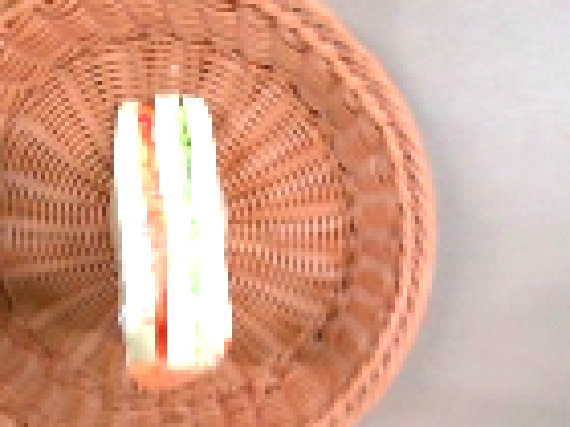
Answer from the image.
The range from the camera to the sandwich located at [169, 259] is 0.307 meters.
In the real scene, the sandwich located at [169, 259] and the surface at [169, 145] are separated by 0.065 meters, point to point.
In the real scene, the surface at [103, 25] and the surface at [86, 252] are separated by 0.129 meters, point to point.
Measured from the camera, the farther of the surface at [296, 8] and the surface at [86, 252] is the surface at [86, 252].
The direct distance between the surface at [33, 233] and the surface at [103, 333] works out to 0.074 meters.
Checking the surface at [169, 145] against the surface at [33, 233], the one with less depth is the surface at [169, 145].
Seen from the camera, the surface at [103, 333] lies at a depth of 0.404 meters.
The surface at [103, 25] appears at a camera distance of 0.358 meters.
